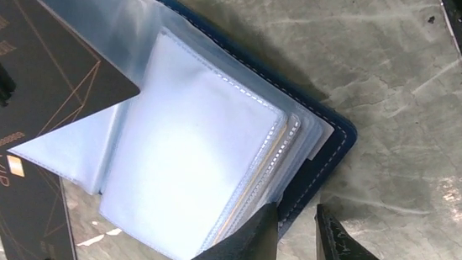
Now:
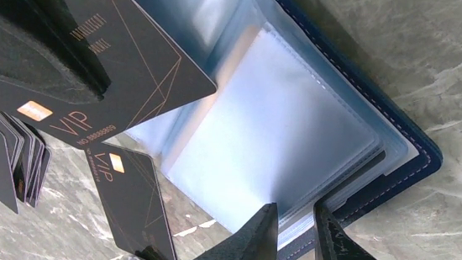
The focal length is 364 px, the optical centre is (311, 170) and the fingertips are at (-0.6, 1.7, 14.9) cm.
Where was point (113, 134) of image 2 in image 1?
[22, 141]
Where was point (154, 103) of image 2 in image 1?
[70, 109]
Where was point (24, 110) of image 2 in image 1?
out of view
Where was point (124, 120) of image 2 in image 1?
[34, 127]
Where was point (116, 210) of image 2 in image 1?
[10, 219]
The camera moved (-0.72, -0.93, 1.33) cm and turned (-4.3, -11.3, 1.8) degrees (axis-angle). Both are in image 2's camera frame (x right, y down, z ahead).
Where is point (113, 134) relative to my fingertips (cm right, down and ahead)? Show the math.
Match in image 1: (22, 141)
Lens distortion: small
Without the rotation = (22, 141) rotated by (4.3, 11.3, -1.8) degrees = (122, 125)
Shift in x = 122 − 113 = 9 px, too small to triangulate
Estimated depth ≈ 15.4 cm
Right of the camera = (x − centre x) × depth ÷ focal length = (113 − 311) × 15.4 ÷ 364 = -8.4 cm
Down from the camera = (y − centre y) × depth ÷ focal length = (134 − 170) × 15.4 ÷ 364 = -1.5 cm
Offset = (right, down, depth) − fingertips = (-8.4, -1.5, 15.4) − (-0.6, 1.7, 14.9) = (-7.8, -3.2, 0.5) cm
Between the fingers? no
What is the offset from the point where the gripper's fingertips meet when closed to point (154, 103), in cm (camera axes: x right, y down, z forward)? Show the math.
Match in image 1: (70, 109)
Lens distortion: small
Without the rotation = (70, 109) rotated by (4.3, 11.3, -1.8) degrees = (158, 94)
Shift in y = 94 − 103 = -9 px, too small to triangulate
Estimated depth ≈ 13.8 cm
Right of the camera = (x − centre x) × depth ÷ focal length = (154 − 311) × 13.8 ÷ 364 = -6.0 cm
Down from the camera = (y − centre y) × depth ÷ focal length = (103 − 170) × 13.8 ÷ 364 = -2.5 cm
Offset = (right, down, depth) − fingertips = (-6.0, -2.5, 13.8) − (-0.6, 1.7, 14.9) = (-5.4, -4.2, -1.1) cm
Between the fingers? no
